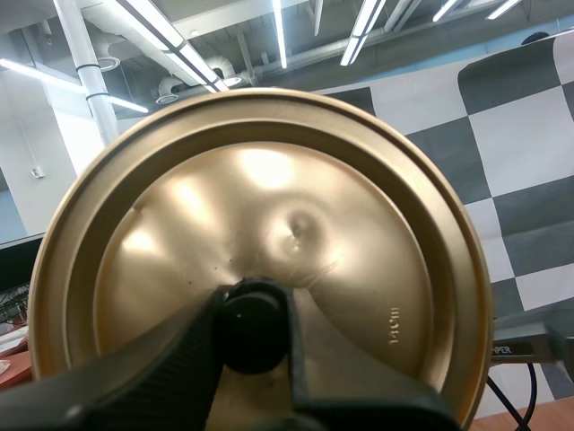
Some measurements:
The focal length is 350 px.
Input: Taking the surface at <31, 61> as the closer one, how much farther is the surface at <259, 30>?
Output: Approximately 1.30 m
Input: Looking at this photo, what's the depth of the surface at <433, 17>?
Output: Approximately 5.11 m
Input: Tell me if the lid located at <359, 224> is beyond 0.4 m from the camera. (Y/N)
Output: N
Input: Find the depth of the surface at <23, 215>.
Output: Approximately 4.02 m
Input: How far away from the viewer does the surface at <473, 197> sit?
Output: Approximately 0.65 m
